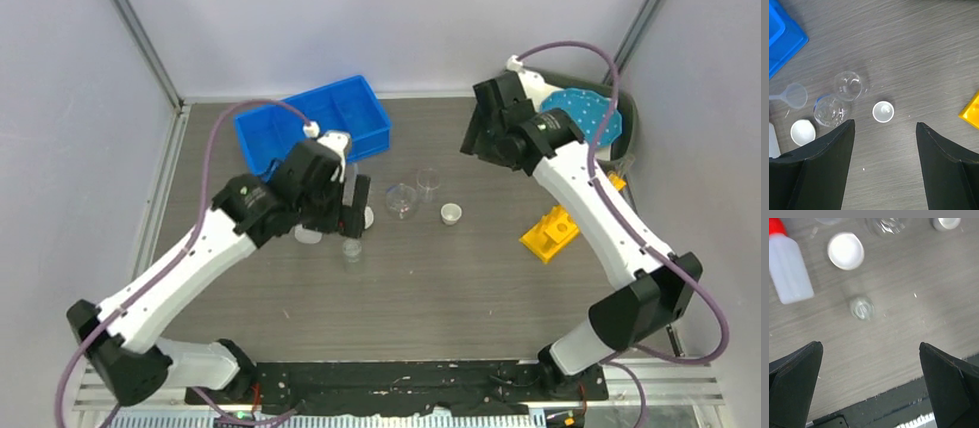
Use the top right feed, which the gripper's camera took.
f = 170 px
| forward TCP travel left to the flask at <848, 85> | 20.9 cm |
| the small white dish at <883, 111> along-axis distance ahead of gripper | 15.0 cm |
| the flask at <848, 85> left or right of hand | Left |
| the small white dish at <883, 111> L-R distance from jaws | Left 0.8 cm |
